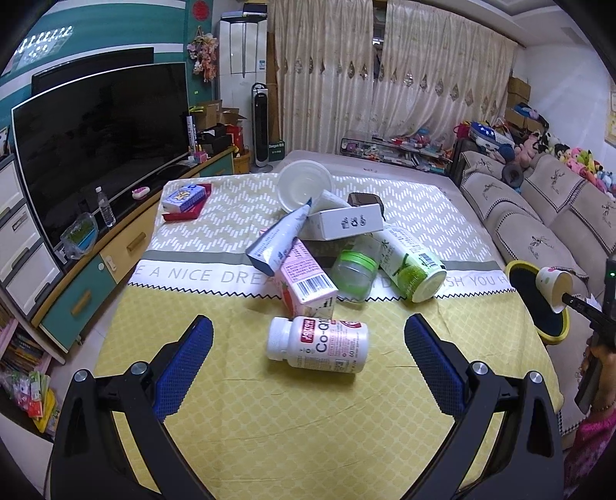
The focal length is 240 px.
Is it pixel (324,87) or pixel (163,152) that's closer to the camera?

pixel (163,152)

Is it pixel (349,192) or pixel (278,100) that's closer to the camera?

pixel (349,192)

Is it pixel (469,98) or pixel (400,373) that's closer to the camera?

pixel (400,373)

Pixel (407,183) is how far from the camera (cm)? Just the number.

48

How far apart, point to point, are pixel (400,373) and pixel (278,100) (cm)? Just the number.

299

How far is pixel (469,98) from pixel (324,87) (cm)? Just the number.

177

